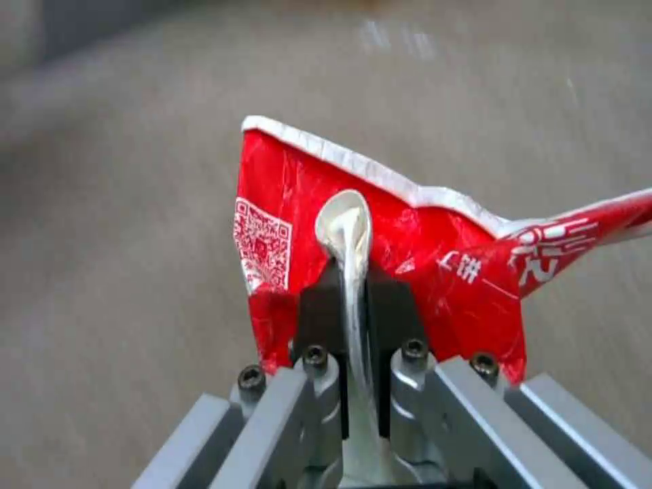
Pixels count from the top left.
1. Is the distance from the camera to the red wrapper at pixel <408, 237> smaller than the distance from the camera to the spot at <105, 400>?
yes
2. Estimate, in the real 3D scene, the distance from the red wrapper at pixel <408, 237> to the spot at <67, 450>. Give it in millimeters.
246 mm
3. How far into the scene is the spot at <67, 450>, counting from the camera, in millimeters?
222 mm
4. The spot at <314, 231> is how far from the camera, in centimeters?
14.6 cm
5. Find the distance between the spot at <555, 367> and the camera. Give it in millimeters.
230 mm
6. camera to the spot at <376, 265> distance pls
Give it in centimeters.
13.0 cm
